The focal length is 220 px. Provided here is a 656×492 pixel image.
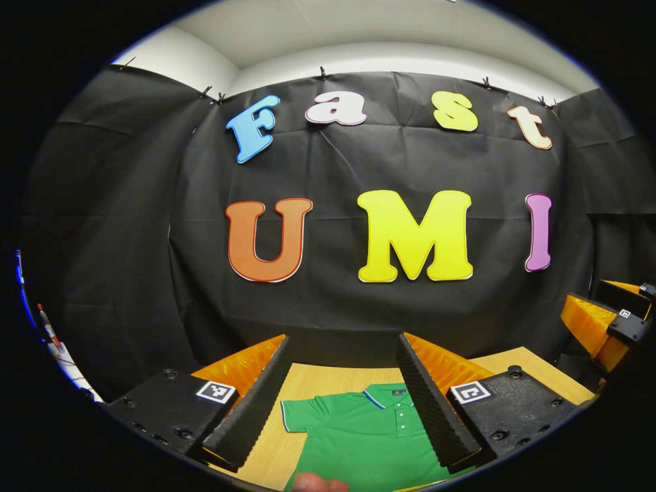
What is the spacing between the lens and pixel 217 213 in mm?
692

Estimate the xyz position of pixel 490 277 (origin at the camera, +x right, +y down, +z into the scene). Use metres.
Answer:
(0.485, 0.108, 0.518)

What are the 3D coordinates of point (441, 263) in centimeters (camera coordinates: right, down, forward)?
(31.3, 5.4, 54.3)

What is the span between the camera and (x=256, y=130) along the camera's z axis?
28.92 inches

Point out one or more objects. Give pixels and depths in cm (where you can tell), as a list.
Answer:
- wooden table (318, 379): 52.9 cm
- green polo shirt (359, 437)

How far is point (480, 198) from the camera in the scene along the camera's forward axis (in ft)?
1.770

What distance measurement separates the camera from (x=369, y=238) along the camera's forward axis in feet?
1.918

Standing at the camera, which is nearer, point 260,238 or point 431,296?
point 431,296

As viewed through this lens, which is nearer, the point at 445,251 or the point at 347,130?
the point at 445,251

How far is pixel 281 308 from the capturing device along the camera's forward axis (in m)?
0.622

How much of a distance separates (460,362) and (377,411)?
46.4cm

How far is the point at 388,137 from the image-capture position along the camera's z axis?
2.045 feet

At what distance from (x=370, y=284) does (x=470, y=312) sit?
1.086 ft

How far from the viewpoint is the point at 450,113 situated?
1.926ft

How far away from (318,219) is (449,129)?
0.592 m

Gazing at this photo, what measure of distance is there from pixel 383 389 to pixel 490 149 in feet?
3.115

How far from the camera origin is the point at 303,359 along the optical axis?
0.625 meters
